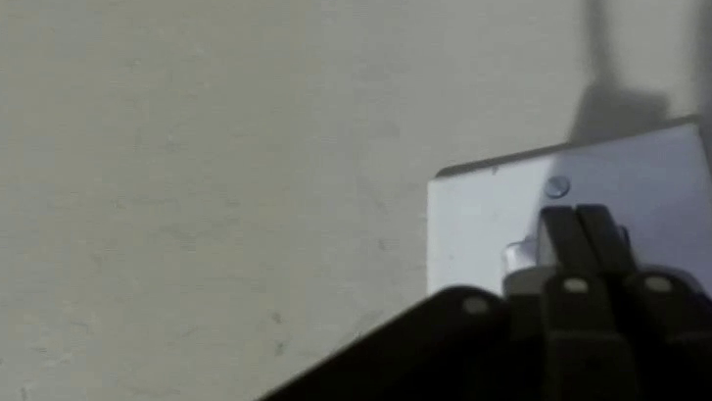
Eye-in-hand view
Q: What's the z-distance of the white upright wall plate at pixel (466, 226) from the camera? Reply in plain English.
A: Somewhere near 204 millimetres.
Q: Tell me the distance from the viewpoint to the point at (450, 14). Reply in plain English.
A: 253 millimetres.
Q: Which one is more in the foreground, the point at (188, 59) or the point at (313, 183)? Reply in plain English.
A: The point at (313, 183) is nearer the lens.
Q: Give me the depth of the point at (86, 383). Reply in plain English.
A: Approximately 247 millimetres.
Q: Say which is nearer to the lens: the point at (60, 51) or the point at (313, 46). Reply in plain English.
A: The point at (313, 46).
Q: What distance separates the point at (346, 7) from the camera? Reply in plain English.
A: Looks like 280 millimetres.
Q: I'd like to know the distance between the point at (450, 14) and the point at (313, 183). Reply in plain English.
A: Close to 77 millimetres.
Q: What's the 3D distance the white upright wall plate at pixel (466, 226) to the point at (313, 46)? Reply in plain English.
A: Estimated: 110 millimetres.
